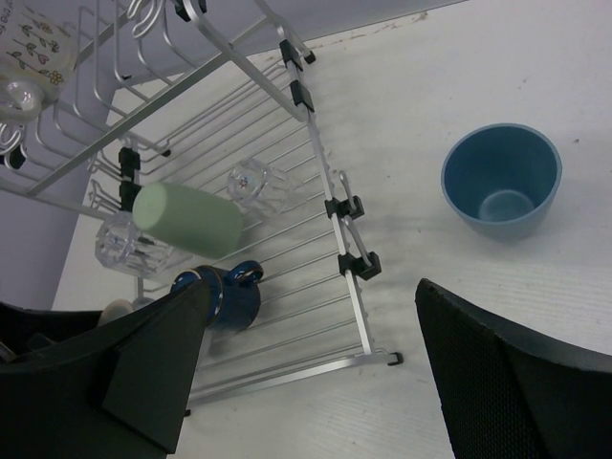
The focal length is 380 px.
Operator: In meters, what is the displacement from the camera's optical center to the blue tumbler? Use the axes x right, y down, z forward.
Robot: [0.172, -0.052, 0.340]
